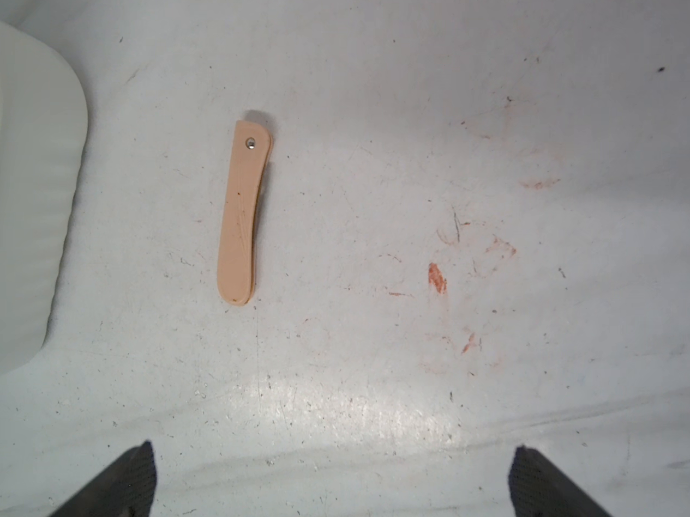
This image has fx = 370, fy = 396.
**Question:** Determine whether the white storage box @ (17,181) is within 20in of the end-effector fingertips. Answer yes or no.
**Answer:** Yes

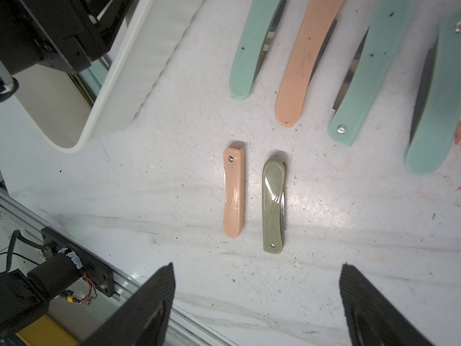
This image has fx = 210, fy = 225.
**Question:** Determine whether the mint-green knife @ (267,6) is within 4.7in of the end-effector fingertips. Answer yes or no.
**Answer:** No

